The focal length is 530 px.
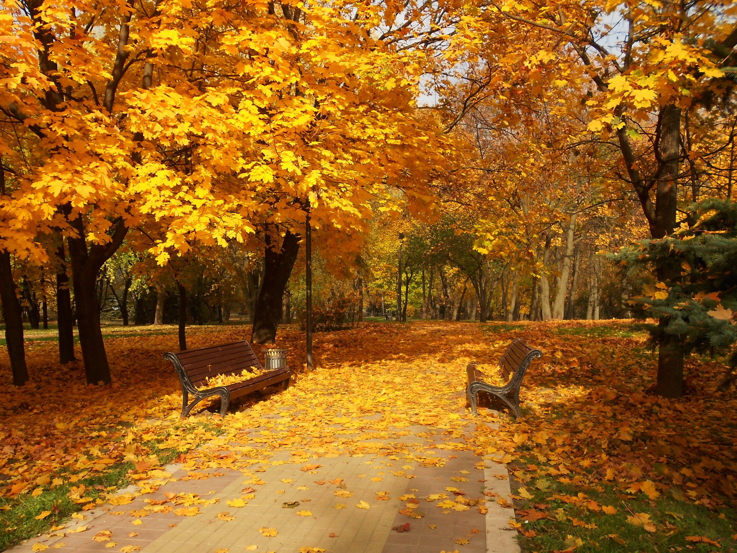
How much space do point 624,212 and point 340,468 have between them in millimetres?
7376

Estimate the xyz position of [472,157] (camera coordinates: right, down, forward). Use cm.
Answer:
(237, -272, 1236)

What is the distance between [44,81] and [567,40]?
6.81m

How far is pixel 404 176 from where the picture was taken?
10517 millimetres

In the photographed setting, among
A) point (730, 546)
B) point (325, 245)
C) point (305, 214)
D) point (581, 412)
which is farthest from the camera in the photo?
point (325, 245)

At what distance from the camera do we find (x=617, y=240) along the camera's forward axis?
28156 millimetres

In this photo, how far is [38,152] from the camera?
1072cm

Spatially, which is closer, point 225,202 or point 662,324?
point 662,324

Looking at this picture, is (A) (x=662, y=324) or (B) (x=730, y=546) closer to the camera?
(B) (x=730, y=546)

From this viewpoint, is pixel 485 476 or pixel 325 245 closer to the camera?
pixel 485 476

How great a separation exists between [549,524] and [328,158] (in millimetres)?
6176

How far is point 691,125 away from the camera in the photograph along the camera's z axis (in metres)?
8.33

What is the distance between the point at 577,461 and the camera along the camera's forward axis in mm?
5089

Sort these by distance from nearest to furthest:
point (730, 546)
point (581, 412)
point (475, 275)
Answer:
1. point (730, 546)
2. point (581, 412)
3. point (475, 275)

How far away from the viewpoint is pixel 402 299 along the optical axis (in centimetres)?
5297

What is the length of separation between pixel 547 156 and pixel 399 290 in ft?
71.8

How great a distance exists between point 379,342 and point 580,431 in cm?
1014

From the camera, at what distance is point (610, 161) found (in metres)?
11.0

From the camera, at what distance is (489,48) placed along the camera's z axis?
36.5 ft

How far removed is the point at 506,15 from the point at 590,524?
268 inches

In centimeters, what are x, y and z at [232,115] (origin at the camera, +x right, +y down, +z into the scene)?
(-197, -231, 762)

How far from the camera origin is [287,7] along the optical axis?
11941 millimetres

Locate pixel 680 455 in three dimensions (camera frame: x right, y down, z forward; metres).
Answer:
(2.95, 1.69, 5.19)
